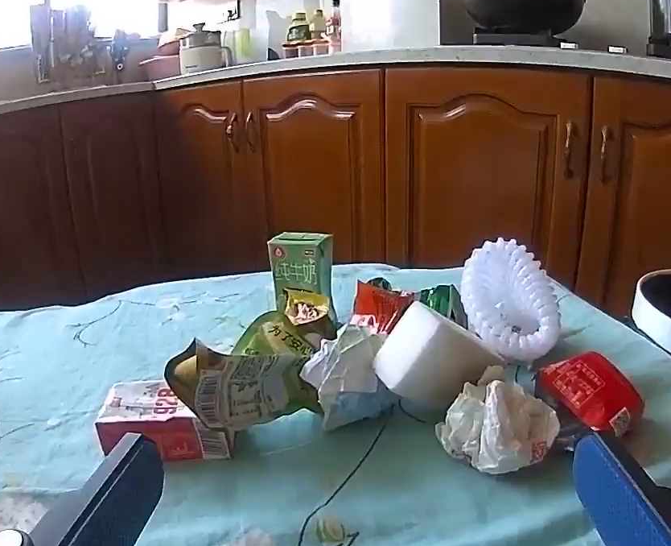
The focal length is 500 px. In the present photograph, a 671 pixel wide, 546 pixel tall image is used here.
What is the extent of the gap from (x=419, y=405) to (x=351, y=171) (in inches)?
38.70

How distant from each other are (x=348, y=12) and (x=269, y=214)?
0.689m

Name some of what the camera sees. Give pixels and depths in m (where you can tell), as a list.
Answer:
- wok (516,1): 1.024 m
- red-and-white carton (162,428): 0.301 m
- white foam net (508,311)
- green milk carton (303,270): 0.473 m
- red snack wrapper (593,391): 0.290 m
- white foam block (432,359): 0.325 m

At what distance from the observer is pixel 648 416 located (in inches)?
12.45

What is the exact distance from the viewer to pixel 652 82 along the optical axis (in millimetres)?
765

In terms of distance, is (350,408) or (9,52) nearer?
(350,408)

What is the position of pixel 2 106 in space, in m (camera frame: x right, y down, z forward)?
(-0.996, -0.501, 1.201)

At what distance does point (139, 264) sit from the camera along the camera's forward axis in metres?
1.725

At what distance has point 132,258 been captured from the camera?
5.573ft

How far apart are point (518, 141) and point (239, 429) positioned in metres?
0.879

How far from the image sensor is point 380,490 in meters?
0.282

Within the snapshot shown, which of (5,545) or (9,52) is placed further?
(9,52)

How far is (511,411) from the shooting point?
0.280 m

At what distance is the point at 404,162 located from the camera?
115.7 centimetres

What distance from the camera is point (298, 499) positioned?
0.277m

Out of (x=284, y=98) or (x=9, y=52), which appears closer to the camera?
(x=284, y=98)

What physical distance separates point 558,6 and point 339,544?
123.9cm

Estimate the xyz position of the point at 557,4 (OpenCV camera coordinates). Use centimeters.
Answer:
(52.7, -66.2, 101.5)
